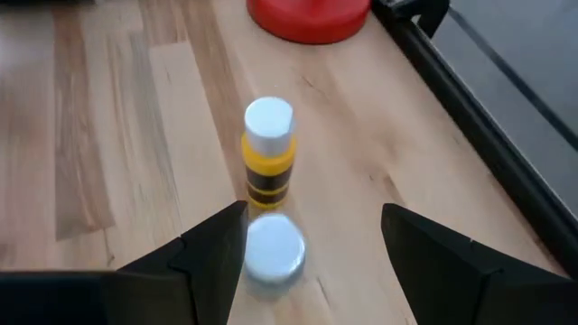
the spot at pixel (x=429, y=210) or the spot at pixel (x=259, y=71) in front - The spot at pixel (x=429, y=210)
direct distance the spot at pixel (x=233, y=186)–the spot at pixel (x=429, y=210) - 6.5 inches
the spot at pixel (x=224, y=271) depth value - 3.1 inches
closer: the spot at pixel (x=203, y=45) or the spot at pixel (x=562, y=224) - The spot at pixel (x=562, y=224)
farther from lens, the spot at pixel (x=311, y=32) or the spot at pixel (x=233, y=186) - The spot at pixel (x=311, y=32)
the spot at pixel (x=259, y=71) to the spot at pixel (x=224, y=271) dist - 10.2 inches
d(the spot at pixel (x=562, y=224), the spot at pixel (x=203, y=45)) - 14.4 inches
